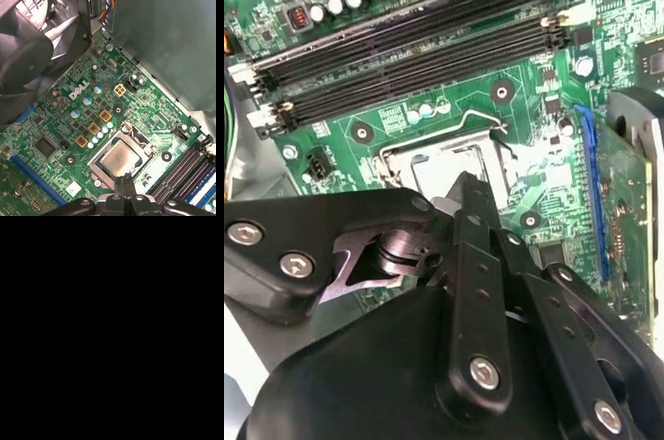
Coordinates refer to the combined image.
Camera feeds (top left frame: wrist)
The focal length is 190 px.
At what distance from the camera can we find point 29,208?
0.493 ft

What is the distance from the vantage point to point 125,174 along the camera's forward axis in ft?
0.652

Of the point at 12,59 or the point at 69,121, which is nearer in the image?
the point at 12,59

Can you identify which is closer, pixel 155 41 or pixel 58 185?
pixel 155 41

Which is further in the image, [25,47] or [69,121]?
[69,121]

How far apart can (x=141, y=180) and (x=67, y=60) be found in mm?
148

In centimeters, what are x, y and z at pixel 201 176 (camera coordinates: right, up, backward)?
(10.3, -7.5, -19.9)

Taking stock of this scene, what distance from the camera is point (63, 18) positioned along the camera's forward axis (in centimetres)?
13.2

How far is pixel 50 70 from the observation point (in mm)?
153

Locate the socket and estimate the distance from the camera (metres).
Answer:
[95,169], 0.201 metres

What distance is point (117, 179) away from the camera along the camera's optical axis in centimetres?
15.1

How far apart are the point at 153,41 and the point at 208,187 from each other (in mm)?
155

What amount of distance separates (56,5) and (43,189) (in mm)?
168

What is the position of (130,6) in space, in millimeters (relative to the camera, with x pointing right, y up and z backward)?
(18, 79, -146)

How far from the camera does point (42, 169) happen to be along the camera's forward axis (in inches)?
7.90

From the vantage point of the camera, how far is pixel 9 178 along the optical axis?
163mm

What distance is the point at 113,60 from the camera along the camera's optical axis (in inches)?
8.31

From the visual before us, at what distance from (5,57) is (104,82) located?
126 millimetres
